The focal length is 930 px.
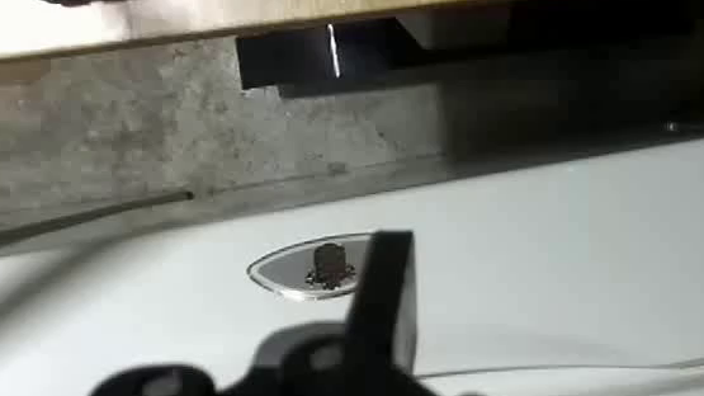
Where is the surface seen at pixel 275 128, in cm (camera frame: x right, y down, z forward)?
(-10.3, -9.7, 132.9)

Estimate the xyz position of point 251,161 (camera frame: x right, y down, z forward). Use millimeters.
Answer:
(-136, -51, 1336)

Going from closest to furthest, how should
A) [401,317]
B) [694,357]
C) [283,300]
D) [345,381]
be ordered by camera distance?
1. [345,381]
2. [401,317]
3. [694,357]
4. [283,300]

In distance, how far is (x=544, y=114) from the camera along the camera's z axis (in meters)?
1.28

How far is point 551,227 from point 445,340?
90mm

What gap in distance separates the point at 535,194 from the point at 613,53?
78.1cm

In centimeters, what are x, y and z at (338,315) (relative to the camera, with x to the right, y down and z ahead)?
(-0.7, 6.7, 54.1)

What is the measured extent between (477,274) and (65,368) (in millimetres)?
239

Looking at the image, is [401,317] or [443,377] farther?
[443,377]

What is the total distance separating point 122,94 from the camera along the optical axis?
4.443 feet

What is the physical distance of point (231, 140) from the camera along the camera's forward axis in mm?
1338

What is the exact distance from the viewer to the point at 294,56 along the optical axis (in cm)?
120.1

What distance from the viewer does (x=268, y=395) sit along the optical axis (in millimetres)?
119

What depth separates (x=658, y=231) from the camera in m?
0.53

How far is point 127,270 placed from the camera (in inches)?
22.82

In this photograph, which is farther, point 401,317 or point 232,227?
point 232,227

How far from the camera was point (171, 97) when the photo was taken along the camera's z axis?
134.5 cm

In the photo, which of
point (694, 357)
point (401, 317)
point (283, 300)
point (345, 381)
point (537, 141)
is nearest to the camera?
point (345, 381)

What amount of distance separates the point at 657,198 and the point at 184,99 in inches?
36.14

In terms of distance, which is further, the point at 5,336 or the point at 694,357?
the point at 5,336

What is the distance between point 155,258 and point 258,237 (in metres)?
0.06

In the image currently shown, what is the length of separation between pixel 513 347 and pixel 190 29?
284 millimetres

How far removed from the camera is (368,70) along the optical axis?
1.19 m
